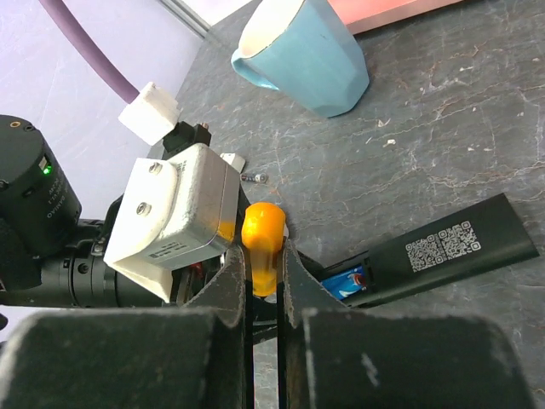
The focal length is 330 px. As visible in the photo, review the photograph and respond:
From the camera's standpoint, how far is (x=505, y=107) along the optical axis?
0.726 ft

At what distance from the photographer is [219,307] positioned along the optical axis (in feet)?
0.272

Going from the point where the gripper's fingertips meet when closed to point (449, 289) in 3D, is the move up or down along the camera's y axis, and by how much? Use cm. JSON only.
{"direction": "down", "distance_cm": 3.3}

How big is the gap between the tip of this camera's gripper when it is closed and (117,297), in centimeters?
10.0

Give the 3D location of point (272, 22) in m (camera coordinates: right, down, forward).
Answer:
(0.002, -0.158, 0.287)

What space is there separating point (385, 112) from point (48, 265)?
27.6cm

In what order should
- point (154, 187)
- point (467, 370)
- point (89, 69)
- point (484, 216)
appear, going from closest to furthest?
1. point (467, 370)
2. point (154, 187)
3. point (484, 216)
4. point (89, 69)

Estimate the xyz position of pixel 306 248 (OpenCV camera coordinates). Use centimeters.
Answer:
(3.2, 3.8, 29.6)

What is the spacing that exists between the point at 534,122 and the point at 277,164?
23.4cm

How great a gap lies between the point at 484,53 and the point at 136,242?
10.92 inches

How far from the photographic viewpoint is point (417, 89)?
0.918ft

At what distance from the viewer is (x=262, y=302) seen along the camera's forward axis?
7.98 inches

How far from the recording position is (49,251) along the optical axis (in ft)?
0.559

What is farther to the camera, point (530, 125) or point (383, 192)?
point (383, 192)

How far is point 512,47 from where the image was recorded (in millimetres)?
235

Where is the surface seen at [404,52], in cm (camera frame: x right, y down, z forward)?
(12.5, -14.2, 30.8)

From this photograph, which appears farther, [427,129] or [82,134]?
[82,134]

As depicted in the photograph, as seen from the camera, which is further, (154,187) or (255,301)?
(255,301)

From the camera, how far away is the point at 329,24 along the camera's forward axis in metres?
0.264

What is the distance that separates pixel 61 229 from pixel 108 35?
28.57 inches

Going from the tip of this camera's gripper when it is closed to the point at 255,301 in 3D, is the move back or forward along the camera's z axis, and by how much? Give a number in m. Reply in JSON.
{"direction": "forward", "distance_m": 0.049}

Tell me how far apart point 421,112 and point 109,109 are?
693 millimetres

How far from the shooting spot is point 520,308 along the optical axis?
0.173m

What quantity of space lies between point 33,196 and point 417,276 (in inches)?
8.24

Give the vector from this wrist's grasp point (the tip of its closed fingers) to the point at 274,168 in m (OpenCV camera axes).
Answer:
(0.006, -0.060, 0.230)

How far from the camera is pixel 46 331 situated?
3.3cm

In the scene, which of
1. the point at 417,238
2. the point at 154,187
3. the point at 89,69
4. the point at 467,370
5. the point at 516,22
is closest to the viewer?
the point at 467,370
